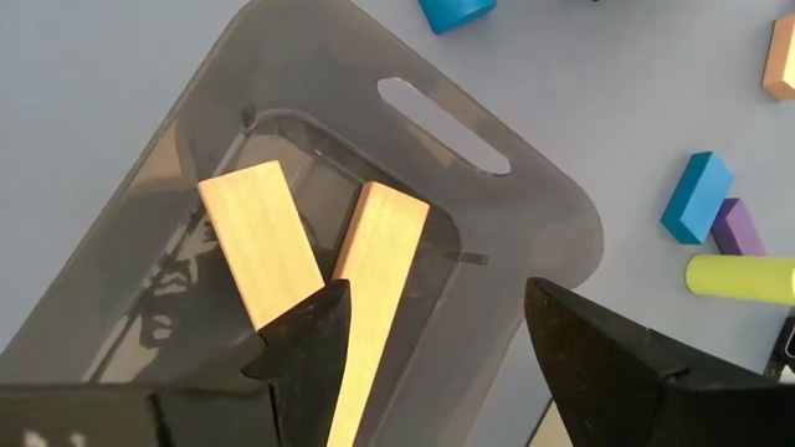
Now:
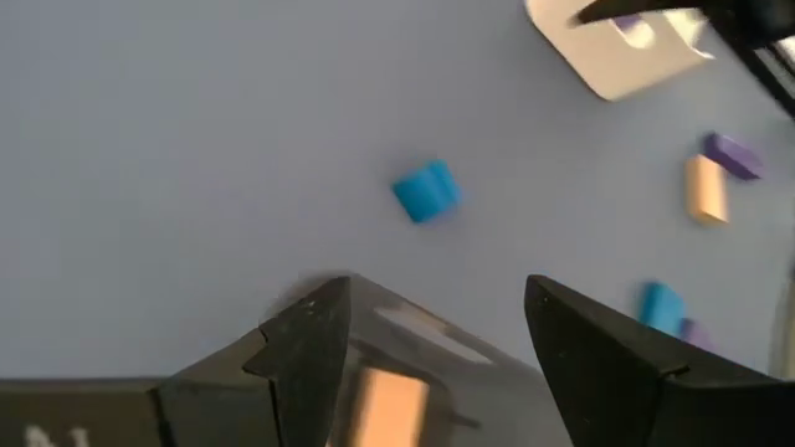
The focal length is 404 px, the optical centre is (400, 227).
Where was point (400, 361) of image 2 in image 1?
[404, 190]
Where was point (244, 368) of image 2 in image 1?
on the gripper
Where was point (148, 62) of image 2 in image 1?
out of view
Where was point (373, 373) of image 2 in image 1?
[371, 188]
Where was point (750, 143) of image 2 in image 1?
out of view
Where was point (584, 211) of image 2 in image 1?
[638, 60]
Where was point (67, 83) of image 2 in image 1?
out of view
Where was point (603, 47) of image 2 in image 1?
out of view
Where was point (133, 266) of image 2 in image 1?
[91, 27]
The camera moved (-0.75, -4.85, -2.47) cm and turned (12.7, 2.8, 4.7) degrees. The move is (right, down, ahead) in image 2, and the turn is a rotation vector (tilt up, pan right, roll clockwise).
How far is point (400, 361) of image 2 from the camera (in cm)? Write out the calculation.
In image 1: (404, 190)
Lens distortion: small
Corrected for the turn = (404, 190) rotated by (-12.7, -2.8, -4.7) degrees = (385, 280)
Disparity in y = 280 - 361 = -81 px
Pixels from centre = 280 - 227 = 53 px
Depth = (focal length · move down - pixels from centre · move ahead) / disparity = (404 · (-4.85) - 53 · (-2.47)) / (-81) = (-1959.4 - (-130.91)) / (-81) = -1828.49 / (-81) = 22.6 cm
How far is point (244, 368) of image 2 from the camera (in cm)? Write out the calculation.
In image 1: it moves with the camera, so can't triangulate
Depth by eye ≈ 6.0 cm
